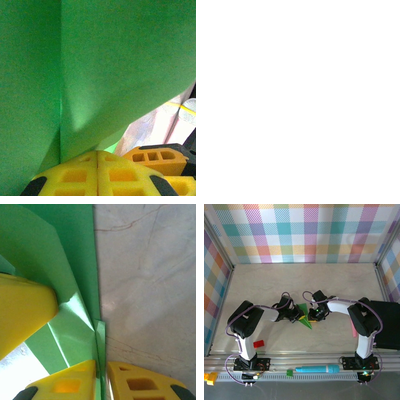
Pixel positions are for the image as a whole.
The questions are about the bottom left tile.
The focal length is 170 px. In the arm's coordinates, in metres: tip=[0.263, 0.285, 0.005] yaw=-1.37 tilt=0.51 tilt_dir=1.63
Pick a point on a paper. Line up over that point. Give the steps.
Paper: pixel (65, 267)
Spot straight below the gripper: (103, 368)
Offset right in the picture ≈ -0.017 m
Offset up in the picture ≈ 0.056 m
Picture right, in the arm's axes = (cos(yaw), sin(yaw)) = (cos(-1.37), sin(-1.37)) = (0.199, -0.980)
Picture up, in the arm's axes = (-sin(yaw), cos(yaw)) = (0.980, 0.199)
Move = offset right × picture right + offset up × picture up = -0.017 × (0.199, -0.980) + 0.056 × (0.980, 0.199) = (0.051, 0.028) m
Target = tip + move = (0.263, 0.285) + (0.051, 0.028) = (0.314, 0.313) m
Length of the move = √(0.051² + 0.028²) = 0.058 m
Lined up before moving (within 0.02 m)? 0.058 ≥ 0.02, so no
